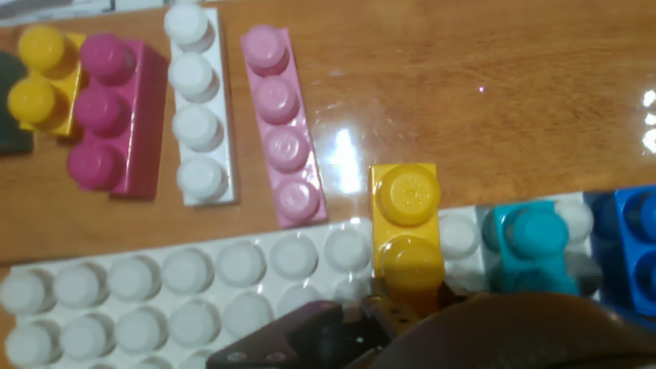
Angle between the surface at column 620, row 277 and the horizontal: 85°
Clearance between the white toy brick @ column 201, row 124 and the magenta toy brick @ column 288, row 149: 0.013 metres
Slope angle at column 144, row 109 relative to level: 87°
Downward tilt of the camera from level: 85°
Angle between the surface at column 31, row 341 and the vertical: 80°
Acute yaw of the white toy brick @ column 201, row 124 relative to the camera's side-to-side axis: 84°
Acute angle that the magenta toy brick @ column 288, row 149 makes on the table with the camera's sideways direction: 78°
